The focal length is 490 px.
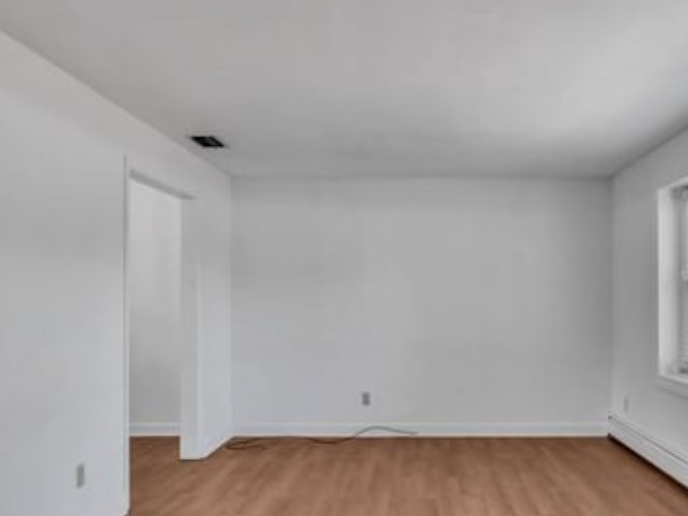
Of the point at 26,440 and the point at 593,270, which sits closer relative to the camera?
the point at 26,440

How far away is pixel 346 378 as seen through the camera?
15.4 ft

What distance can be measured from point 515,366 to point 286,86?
126 inches

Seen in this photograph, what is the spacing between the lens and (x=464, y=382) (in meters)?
4.51

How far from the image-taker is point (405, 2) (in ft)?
6.38

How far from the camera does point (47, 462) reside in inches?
102

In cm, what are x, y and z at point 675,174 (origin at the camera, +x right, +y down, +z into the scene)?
(237, -59, 327)

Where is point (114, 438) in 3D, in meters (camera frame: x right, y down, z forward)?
(-1.34, 1.11, 3.12)

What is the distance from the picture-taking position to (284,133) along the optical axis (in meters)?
3.60

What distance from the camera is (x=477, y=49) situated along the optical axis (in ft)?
7.37

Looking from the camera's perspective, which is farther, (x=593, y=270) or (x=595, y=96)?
(x=593, y=270)

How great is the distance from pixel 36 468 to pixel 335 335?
2645mm

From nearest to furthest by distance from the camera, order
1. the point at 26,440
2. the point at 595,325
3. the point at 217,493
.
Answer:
the point at 26,440 → the point at 217,493 → the point at 595,325

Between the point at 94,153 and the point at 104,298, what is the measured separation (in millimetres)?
815

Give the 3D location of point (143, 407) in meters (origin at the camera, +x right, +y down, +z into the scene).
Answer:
(-1.90, 1.49, 5.07)

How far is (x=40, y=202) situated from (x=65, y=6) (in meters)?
0.92

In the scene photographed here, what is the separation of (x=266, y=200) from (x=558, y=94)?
9.81 ft

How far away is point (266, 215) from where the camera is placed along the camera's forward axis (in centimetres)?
496

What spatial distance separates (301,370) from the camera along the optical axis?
4.75m

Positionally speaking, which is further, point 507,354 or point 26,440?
point 507,354

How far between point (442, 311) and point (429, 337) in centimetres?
28

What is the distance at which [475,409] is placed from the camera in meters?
4.46

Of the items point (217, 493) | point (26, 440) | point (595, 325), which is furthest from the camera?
point (595, 325)
